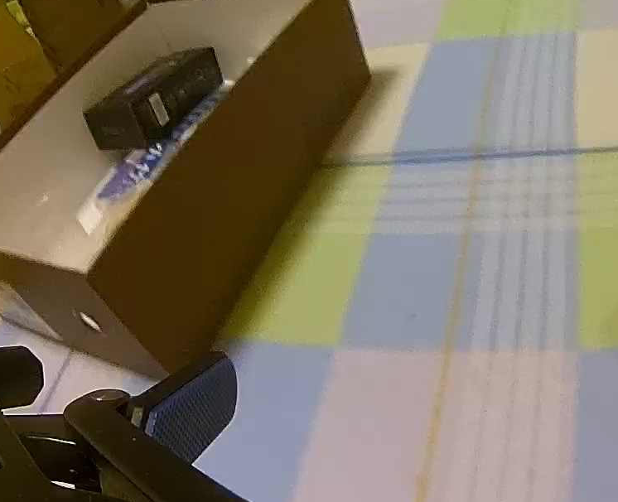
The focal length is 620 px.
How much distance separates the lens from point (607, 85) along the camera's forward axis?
45.4 cm

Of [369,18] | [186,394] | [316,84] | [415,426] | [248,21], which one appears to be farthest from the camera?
[369,18]

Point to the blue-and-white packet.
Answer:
(142, 166)

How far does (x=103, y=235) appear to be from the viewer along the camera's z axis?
54.8 centimetres

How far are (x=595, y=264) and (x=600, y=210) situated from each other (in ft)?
0.15

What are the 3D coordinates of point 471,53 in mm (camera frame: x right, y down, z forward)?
(149, -186, 546)

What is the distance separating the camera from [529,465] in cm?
28.6

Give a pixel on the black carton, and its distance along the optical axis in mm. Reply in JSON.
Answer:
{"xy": [151, 99], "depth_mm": 548}

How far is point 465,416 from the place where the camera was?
320 mm

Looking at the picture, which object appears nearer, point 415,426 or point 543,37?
point 415,426

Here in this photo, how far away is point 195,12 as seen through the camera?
595 mm

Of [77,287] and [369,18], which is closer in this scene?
[77,287]

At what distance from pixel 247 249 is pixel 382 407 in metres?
0.16

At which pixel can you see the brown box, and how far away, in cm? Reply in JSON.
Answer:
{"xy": [243, 166], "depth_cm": 42.4}

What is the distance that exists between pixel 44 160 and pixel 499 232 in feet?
1.35

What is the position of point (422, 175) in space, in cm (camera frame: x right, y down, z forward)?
(8.6, -5.7, 46.1)

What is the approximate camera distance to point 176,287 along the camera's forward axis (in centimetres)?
38.2

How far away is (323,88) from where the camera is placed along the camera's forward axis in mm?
495

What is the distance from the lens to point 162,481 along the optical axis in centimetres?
7.3

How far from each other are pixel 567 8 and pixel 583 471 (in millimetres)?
469
